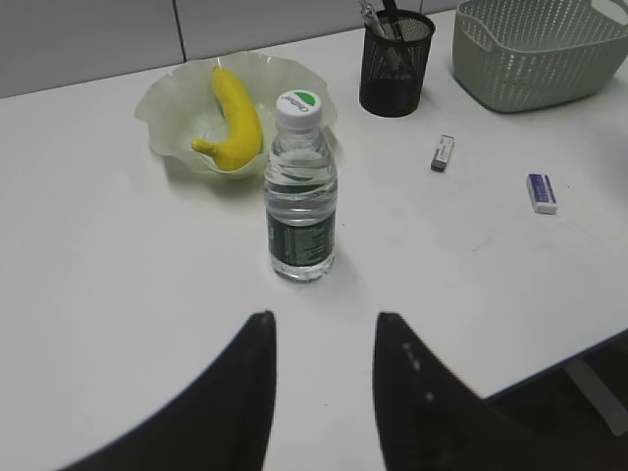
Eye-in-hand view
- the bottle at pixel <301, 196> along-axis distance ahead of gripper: 9.1 in.
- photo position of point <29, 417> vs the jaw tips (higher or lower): Lower.
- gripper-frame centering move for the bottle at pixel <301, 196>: Left: 0.5 in, then down: 1.4 in.
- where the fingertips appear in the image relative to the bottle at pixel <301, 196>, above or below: Below.
